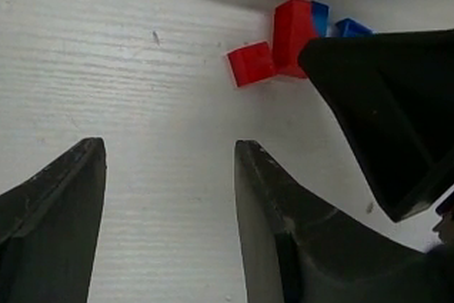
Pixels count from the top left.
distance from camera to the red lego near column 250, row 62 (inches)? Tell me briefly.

Maybe 9.5 inches.

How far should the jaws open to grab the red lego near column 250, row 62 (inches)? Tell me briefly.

About 0.7 inches, judging by the image.

